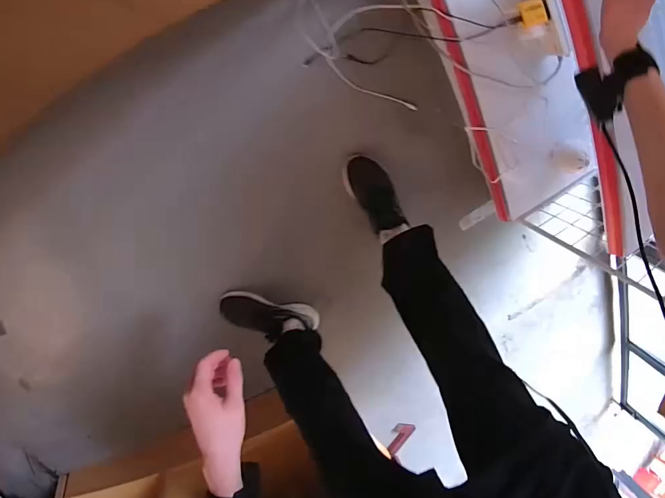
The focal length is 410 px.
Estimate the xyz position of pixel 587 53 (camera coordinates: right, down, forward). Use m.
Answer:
(0.368, -0.282, 0.465)

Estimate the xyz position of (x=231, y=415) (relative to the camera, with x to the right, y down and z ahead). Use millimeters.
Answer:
(-117, 186, 422)

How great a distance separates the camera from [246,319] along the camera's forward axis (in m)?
1.022

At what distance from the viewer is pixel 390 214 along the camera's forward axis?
0.969 metres

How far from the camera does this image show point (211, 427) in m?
0.413

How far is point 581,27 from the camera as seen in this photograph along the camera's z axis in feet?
1.475

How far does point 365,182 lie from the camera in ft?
3.139

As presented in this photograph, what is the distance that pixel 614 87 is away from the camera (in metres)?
0.327

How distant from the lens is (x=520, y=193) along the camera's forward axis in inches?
35.81

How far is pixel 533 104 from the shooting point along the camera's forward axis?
0.809 m

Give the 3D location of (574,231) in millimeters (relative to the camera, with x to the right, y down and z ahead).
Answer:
(544, -27, 816)

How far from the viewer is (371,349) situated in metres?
1.230
